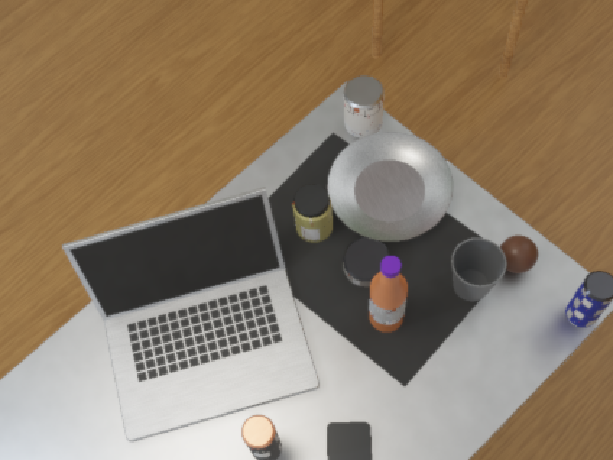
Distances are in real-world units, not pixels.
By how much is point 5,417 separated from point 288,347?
0.518 meters

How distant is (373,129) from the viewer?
63.33 inches

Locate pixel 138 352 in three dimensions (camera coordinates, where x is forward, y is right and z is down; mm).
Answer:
(1454, -300, 218)

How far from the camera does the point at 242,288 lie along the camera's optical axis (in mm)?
1496

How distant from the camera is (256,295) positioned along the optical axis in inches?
58.55

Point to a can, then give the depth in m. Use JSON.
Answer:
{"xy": [262, 439], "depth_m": 1.257}

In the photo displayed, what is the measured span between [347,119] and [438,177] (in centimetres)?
20.4

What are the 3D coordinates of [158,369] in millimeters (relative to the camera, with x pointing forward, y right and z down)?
(1437, -260, 245)

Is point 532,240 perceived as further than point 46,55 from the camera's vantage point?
No

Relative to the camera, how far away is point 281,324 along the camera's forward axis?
146.2 centimetres

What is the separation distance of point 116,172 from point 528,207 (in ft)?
3.899

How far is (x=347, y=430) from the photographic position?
138.1 centimetres

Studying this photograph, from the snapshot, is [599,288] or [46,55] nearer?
[599,288]

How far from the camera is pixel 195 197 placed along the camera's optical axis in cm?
239.7

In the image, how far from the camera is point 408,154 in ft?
5.243

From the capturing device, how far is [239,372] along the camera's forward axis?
56.23 inches

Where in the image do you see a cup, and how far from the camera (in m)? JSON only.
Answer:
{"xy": [476, 268], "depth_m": 1.489}

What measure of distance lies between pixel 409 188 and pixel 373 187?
0.221 feet
